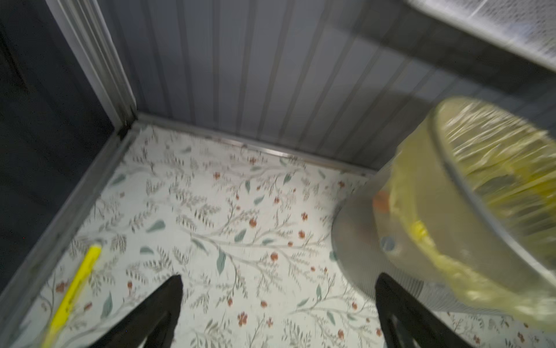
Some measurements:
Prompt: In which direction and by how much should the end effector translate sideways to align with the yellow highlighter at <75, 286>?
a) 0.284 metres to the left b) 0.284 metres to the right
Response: a

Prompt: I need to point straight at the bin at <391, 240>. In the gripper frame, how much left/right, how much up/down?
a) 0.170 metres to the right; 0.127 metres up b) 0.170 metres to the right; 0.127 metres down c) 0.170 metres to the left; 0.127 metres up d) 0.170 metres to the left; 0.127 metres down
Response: b

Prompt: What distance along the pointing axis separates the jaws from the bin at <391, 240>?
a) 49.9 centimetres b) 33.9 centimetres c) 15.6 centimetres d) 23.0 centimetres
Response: c

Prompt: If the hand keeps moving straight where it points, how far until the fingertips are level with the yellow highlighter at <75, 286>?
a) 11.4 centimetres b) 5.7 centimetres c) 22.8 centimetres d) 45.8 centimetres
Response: a

